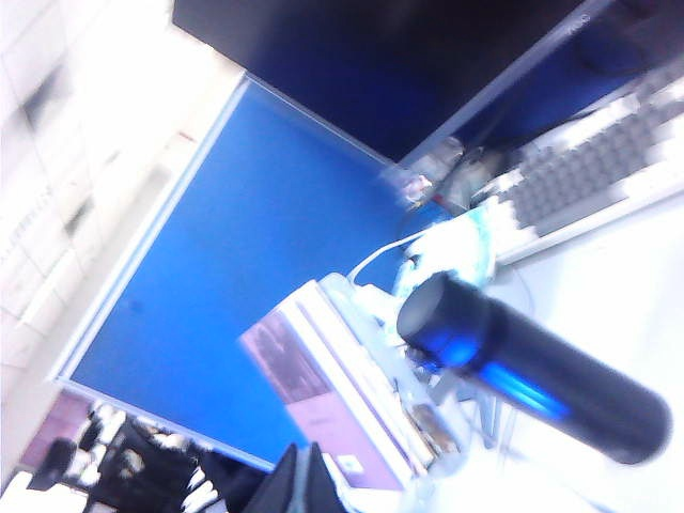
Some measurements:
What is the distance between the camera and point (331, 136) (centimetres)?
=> Roughly 93.6 centimeters
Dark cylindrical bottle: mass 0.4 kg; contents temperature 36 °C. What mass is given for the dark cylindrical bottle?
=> 0.4 kg
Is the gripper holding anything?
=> No, the gripper does not appear to be holding anything.
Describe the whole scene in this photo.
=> The photo is a tilted, blurry and overexposed view of a white desk area with a blue partition panel and a dark screen at the top. A dark cylindrical bottle is on the right, near some upright books or folders, with what looks like a keyboard behind it. Pale wall tiles or bricks show on the left, and dark gripper parts show at the bottom edge.
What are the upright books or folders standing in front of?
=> They are standing in front of the blue panel.
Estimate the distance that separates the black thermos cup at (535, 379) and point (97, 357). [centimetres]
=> Roughly 64.6 centimeters
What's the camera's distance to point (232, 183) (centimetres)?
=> Roughly 85.4 centimeters
